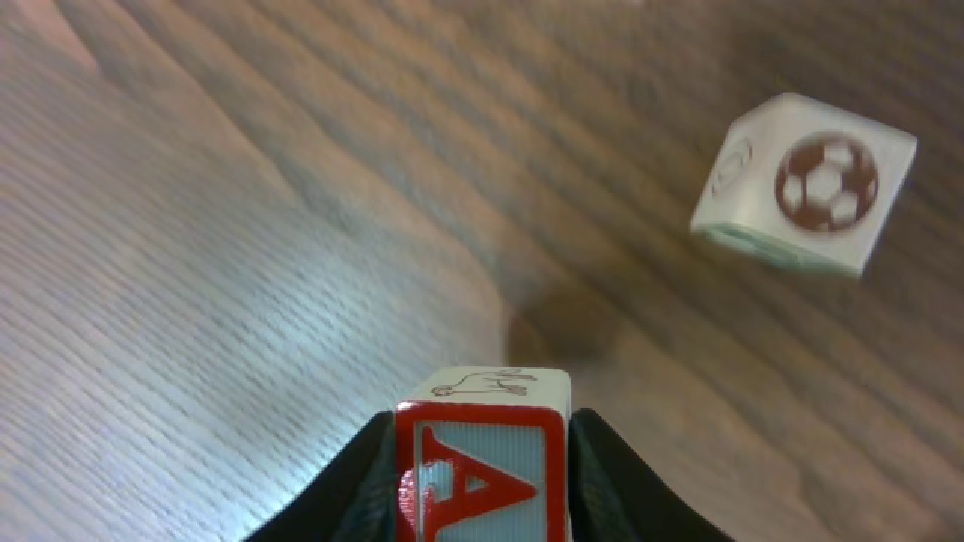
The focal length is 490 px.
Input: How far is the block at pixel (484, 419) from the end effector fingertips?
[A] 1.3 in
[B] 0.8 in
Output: B
